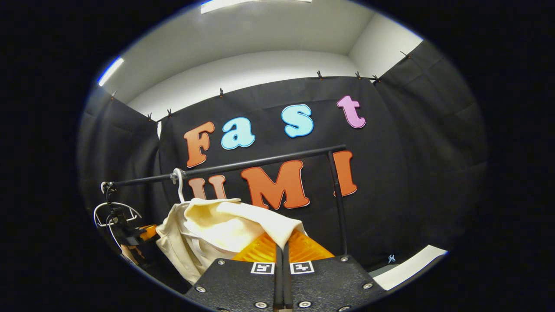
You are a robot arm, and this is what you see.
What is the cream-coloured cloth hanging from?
A hanger on the black rail
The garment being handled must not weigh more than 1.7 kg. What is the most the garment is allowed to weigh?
1.7 kg
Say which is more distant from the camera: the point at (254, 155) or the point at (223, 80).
the point at (223, 80)
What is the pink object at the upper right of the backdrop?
It is a cut-out of the lowercase letter t.
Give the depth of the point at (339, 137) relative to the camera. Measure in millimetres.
856 mm
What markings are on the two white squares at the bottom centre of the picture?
They have black blocky patterns, like printed tracking markers.
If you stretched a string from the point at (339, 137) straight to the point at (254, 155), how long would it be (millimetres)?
582 mm
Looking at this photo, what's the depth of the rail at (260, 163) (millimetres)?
339 mm
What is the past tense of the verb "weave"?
Wove
